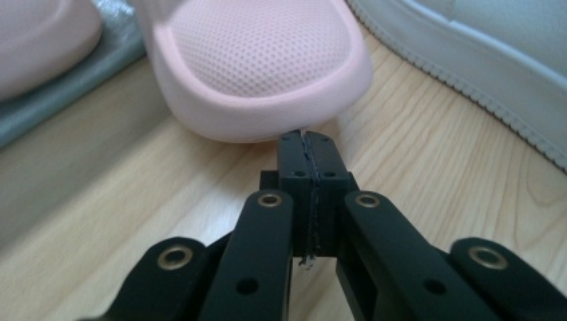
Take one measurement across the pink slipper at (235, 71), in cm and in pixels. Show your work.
Actual span ~ 7.8 cm
Endpoints: (154, 71), (371, 71)
Apparent span = 371 - 154 = 217 px
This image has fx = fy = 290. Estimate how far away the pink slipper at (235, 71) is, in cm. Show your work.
Depth = focal length * actual span / apparent span = 290 * 7.8 / 217 = 10.4 cm
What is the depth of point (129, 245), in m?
0.118
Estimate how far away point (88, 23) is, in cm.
14.1
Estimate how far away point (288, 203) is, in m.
0.072
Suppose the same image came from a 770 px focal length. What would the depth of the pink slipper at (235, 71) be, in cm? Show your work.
Depth = focal length * actual span / apparent span = 770 * 7.8 / 217 = 27.7 cm
